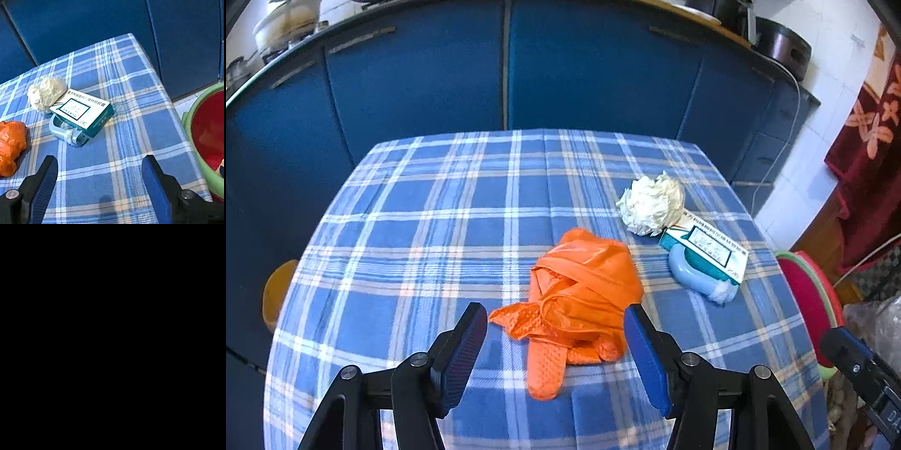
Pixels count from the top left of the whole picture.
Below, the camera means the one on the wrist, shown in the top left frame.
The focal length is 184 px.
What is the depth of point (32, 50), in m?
0.600
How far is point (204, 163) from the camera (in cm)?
19.7
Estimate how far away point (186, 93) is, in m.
0.903
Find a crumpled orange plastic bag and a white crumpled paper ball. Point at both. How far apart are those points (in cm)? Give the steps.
Crumpled orange plastic bag: at (5, 147), depth ≈ 23.2 cm
White crumpled paper ball: at (47, 91), depth ≈ 27.3 cm
Difference in the image plane ≈ 9.7 cm
Depth difference = 27.3 - 23.2 = 4.1 cm
Distance = sqrt(difference in the image plane^2 + depth difference^2) = sqrt(9.7^2 + 4.1^2) = 10.5 cm
